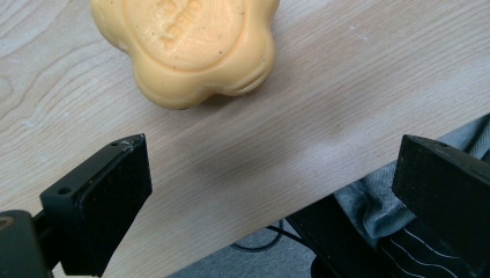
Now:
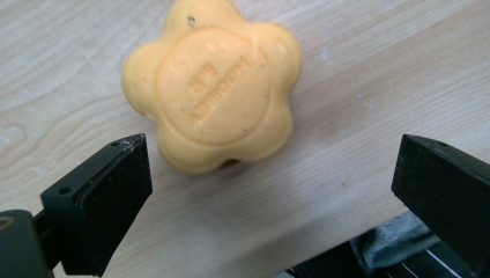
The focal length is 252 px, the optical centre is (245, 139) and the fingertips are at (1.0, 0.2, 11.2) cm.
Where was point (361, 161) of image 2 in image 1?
[356, 101]
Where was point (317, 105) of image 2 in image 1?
[306, 41]
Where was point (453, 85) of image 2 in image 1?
[458, 9]
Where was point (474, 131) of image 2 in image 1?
[482, 62]
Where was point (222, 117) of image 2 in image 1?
[196, 39]
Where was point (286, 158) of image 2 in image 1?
[276, 99]
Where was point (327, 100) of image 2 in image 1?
[317, 34]
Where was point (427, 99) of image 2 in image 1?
[427, 27]
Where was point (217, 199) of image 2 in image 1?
[206, 147]
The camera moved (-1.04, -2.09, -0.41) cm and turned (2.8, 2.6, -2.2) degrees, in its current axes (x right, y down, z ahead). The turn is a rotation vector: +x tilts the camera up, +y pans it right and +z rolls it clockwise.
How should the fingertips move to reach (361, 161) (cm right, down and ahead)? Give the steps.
In image 1: (356, 101)
Lens distortion: small
With the camera's turn undone = (356, 101) rotated by (-2.8, -2.6, 2.2) degrees = (343, 118)
Parallax in y = 118 - 161 = -43 px
Pixels from centre = 118 - 139 = -21 px
Depth = (focal length * move down - pixels from centre * move ahead) / parallax = (252 * (-2.09) - (-21) * (-0.41)) / (-43) = (-526.68 - 8.61) / (-43) = -535.29 / (-43) = 12.4 cm
Right of the camera = (x - centre x) * depth / focal length = (361 - 245) * 12.4 / 252 = 5.7 cm
Down from the camera = (y - centre y) * depth / focal length = (161 - 139) * 12.4 / 252 = 1.1 cm
From the fingertips = (right, down, depth) - fingertips = (5.7, 1.1, 12.4) - (1.0, 0.2, 11.2) = (4.7, 0.9, 1.2) cm
Is that point where the fingertips would close? maybe
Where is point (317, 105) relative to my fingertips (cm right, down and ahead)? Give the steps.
In image 1: (306, 41)
Lens distortion: small
With the camera's turn undone = (306, 41) rotated by (-2.8, -2.6, 2.2) degrees = (296, 58)
Parallax in y = 58 - 105 = -47 px
Pixels from centre = 58 - 139 = -81 px
Depth = (focal length * move down - pixels from centre * move ahead) / parallax = (252 * (-2.09) - (-81) * (-0.41)) / (-47) = (-526.68 - 33.21) / (-47) = -559.89 / (-47) = 11.9 cm
Right of the camera = (x - centre x) * depth / focal length = (317 - 245) * 11.9 / 252 = 3.4 cm
Down from the camera = (y - centre y) * depth / focal length = (105 - 139) * 11.9 / 252 = -1.6 cm
From the fingertips = (right, down, depth) - fingertips = (3.4, -1.6, 11.9) - (1.0, 0.2, 11.2) = (2.4, -1.8, 0.7) cm
Is that point where the fingertips would close? maybe
